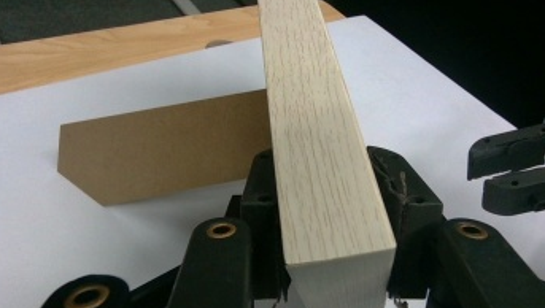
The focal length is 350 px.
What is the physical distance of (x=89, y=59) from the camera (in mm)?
379

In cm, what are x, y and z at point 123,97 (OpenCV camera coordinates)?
(-13.7, -5.2, 32.7)

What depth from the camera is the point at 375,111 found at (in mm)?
395

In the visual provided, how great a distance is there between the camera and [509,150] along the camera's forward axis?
165 millimetres

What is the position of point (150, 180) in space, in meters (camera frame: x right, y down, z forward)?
(-0.086, 0.019, 0.248)

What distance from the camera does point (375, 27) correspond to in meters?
0.536

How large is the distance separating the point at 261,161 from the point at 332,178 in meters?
0.031

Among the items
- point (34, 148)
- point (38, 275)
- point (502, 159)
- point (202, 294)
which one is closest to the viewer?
point (202, 294)

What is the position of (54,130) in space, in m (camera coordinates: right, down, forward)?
(-0.174, -0.018, 0.288)

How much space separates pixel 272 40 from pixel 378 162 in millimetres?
52

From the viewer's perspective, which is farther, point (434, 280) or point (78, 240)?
point (78, 240)

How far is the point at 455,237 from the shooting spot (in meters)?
0.064

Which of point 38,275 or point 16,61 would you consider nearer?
point 38,275

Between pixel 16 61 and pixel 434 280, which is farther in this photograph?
pixel 16 61

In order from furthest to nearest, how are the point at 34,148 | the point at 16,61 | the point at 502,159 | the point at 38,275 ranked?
the point at 16,61 > the point at 34,148 > the point at 38,275 > the point at 502,159

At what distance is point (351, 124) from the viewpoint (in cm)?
8.1

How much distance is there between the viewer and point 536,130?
6.50 inches

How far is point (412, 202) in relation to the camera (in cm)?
7.3

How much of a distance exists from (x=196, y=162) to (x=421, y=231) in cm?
19.3

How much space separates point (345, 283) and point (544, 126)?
163 millimetres

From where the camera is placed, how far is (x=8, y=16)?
134.3 centimetres

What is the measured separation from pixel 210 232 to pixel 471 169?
0.155 m

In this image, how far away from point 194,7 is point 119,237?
1.583 m
